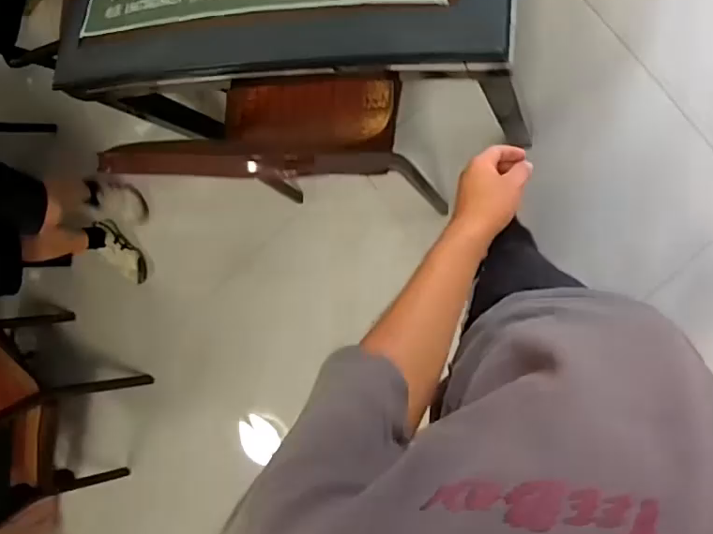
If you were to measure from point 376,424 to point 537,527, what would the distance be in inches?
5.75

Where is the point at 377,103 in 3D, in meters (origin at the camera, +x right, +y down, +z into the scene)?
(0.033, -0.312, 1.087)

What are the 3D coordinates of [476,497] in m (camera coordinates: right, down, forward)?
(0.046, 0.103, 0.239)

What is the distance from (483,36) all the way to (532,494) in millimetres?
686

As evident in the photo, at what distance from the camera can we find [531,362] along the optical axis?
0.426 metres

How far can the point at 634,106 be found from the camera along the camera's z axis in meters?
1.328

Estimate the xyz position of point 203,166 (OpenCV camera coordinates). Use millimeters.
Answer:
(-222, -131, 786)

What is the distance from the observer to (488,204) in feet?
1.909

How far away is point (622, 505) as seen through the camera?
0.225 meters

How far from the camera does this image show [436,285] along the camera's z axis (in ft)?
1.731

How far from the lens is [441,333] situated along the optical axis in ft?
1.717

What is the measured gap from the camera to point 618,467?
0.861 feet

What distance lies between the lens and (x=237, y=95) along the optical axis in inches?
46.91

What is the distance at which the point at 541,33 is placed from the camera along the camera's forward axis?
1.411 meters
